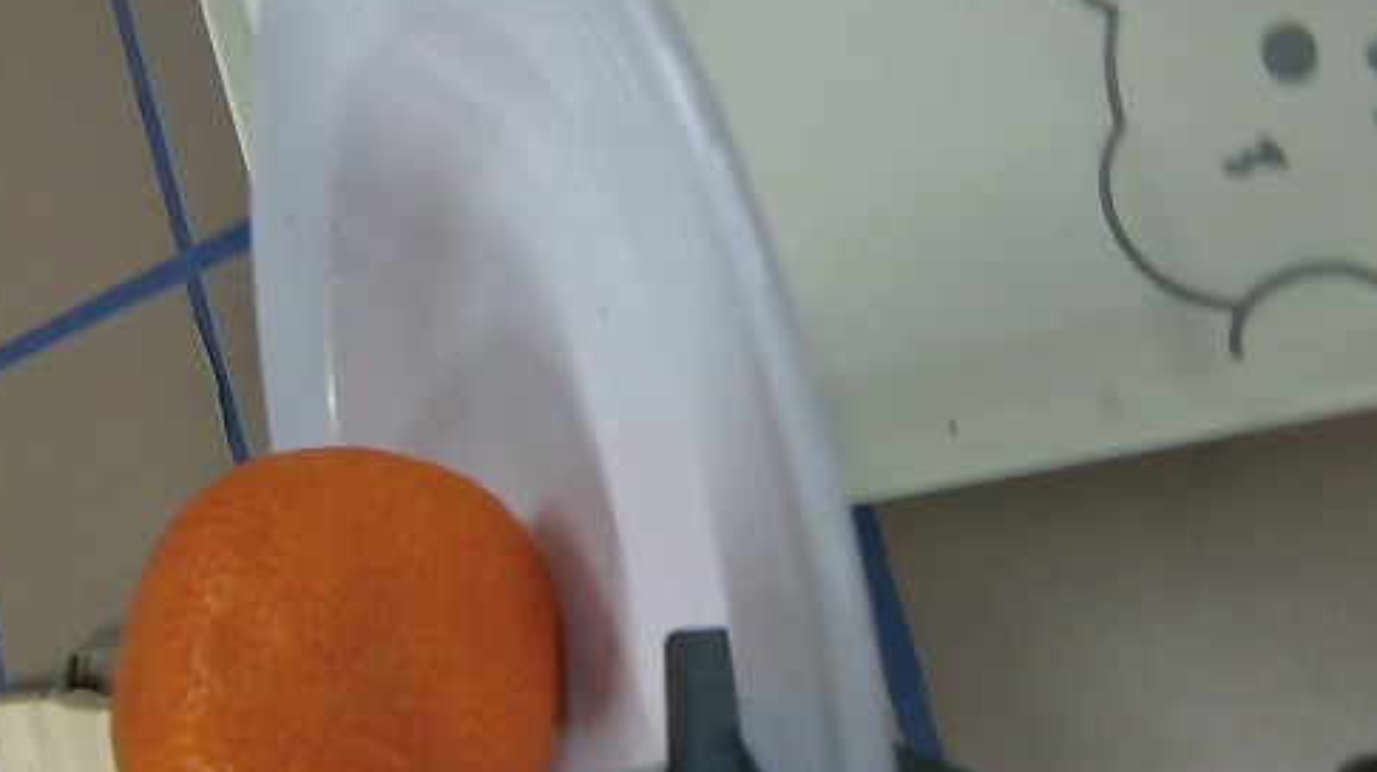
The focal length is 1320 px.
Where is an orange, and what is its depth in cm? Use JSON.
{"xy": [336, 685], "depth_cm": 24.8}
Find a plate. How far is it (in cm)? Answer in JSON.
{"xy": [518, 282], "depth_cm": 26.3}
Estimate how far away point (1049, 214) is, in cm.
26.3
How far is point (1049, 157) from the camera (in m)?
0.261
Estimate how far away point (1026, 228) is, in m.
0.266
